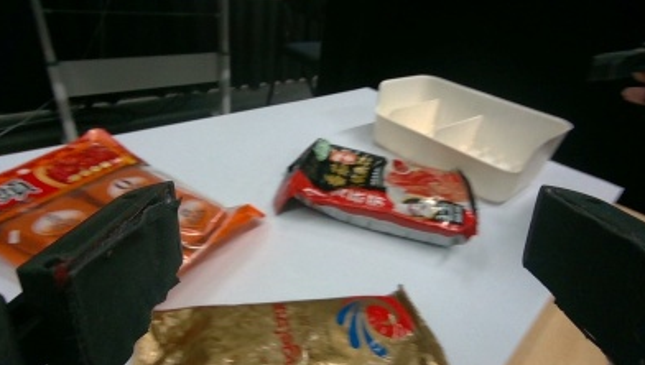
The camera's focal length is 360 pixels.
Where along the depth axis is point (308, 206), counting from the camera, in cm?
Depth: 39.3 centimeters.
Give the depth of point (594, 217) relative to the camera. In cm, please.
7.2 centimeters from the camera.
Which is closer to where the photo was taken from, the gold packet at pixel (300, 346) or the tray at pixel (468, 130)?
The gold packet is nearer the lens.
What is the distance between point (206, 89) and the tray at pixel (468, 130), measured point to point, in cm?
That's roughly 213.8 centimeters.
Measured from the camera, is point (40, 32) farther than point (458, 359)? Write 1 for yes and 0 for no.
1
Which of point (423, 272) and point (140, 106) is at the greater distance from the camera?
Point (140, 106) is deeper.
Tell me the distance between the camera and point (206, 89). In cm, please.
About 235.2 centimeters.
